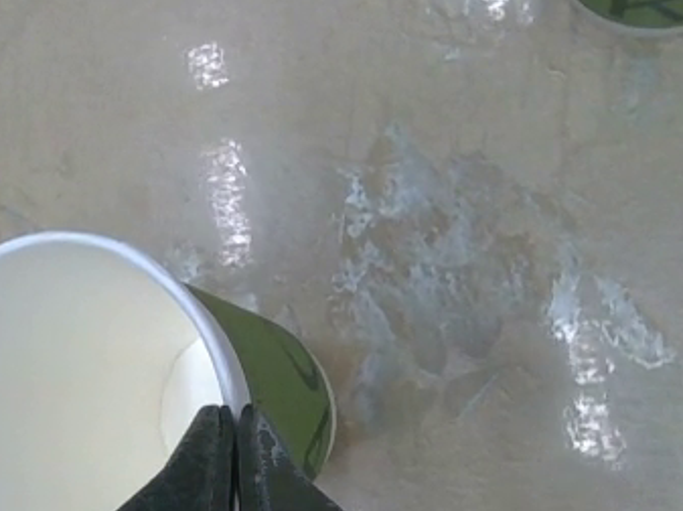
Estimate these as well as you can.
The z-distance from the camera to point x=446, y=262 is 272 mm.
Point x=495, y=315 is at a depth of 266 mm.
The image puts point x=457, y=175 at a depth of 275 mm.
